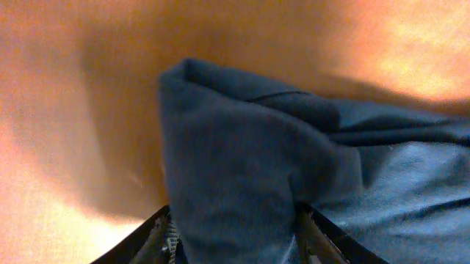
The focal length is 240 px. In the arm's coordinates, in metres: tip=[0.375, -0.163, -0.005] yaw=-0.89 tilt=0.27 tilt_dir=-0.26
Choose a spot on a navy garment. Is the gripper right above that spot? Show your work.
Navy garment: pixel (273, 147)
Spot straight below the gripper: (234, 216)
Error right in the image ≈ 0.015 m
Error up in the image ≈ 0.029 m
Image right, in the arm's axes = (cos(yaw), sin(yaw)) = (cos(-0.89), sin(-0.89)) = (0.629, -0.777)
Image up, in the arm's axes = (-sin(yaw), cos(yaw)) = (0.777, 0.629)
Move = error right × image right + error up × image up = 0.015 × (0.629, -0.777) + 0.029 × (0.777, 0.629) = (0.032, 0.007) m
Target = tip + move = (0.375, -0.163) + (0.032, 0.007) = (0.407, -0.156) m
Length of the move = √(0.032² + 0.007²) = 0.033 m
Lined up (within 0.02 m)? 0.033 ≥ 0.02, so no
